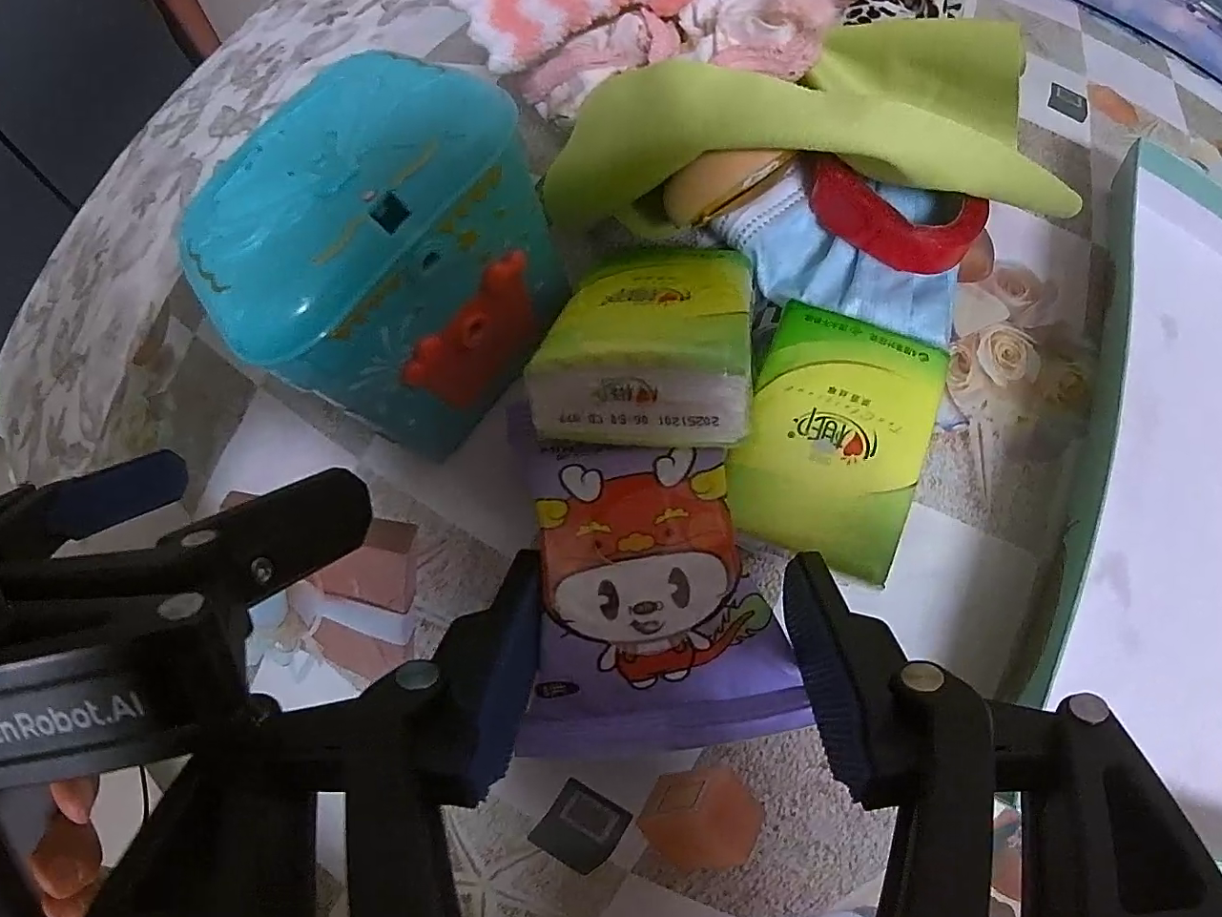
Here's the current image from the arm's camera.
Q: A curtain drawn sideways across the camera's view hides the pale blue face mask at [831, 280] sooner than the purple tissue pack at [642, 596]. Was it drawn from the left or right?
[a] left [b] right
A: b
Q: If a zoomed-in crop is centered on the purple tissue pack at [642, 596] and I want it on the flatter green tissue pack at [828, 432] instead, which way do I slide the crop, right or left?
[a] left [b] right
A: b
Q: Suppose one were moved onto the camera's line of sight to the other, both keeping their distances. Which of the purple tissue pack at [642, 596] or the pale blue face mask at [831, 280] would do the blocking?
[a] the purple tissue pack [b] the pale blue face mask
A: a
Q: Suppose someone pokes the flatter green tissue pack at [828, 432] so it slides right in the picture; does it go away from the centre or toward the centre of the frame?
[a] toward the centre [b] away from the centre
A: b
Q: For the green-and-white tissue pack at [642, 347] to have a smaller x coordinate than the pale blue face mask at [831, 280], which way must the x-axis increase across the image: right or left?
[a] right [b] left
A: a
